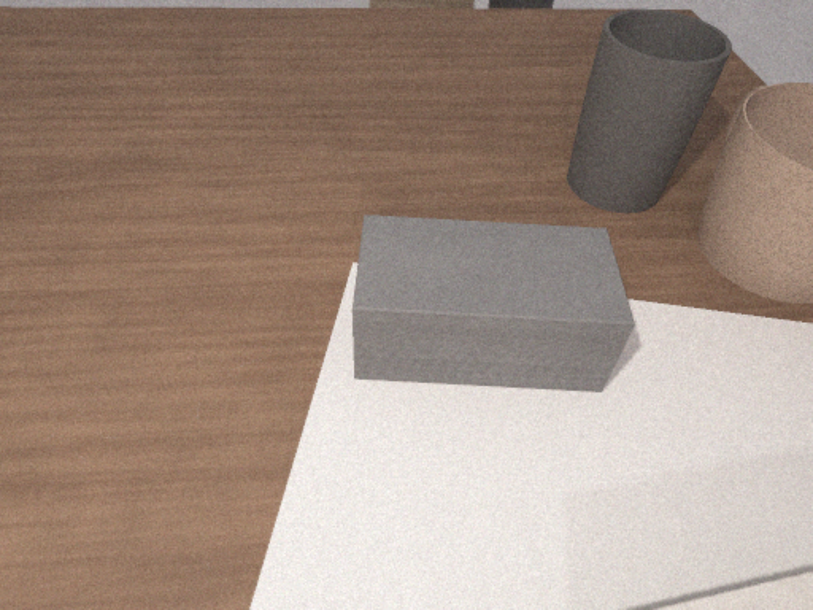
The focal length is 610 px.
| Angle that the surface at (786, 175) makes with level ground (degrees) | 89 |
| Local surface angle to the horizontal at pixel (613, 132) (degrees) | 88 |
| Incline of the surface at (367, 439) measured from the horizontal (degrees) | 0 |
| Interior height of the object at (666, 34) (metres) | 0.092 |
